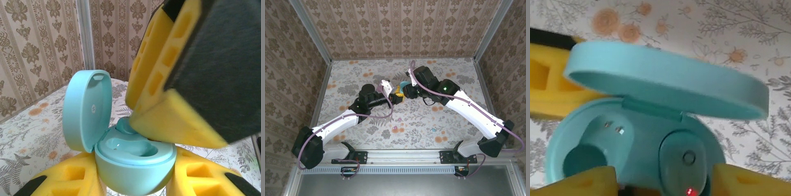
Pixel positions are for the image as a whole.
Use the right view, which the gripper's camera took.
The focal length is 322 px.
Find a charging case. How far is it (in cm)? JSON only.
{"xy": [566, 148], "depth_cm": 9.7}
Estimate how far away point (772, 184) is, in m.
0.076
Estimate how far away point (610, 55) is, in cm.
7.4
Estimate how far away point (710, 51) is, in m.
0.398
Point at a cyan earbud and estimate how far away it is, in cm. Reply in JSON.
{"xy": [684, 166], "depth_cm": 10.1}
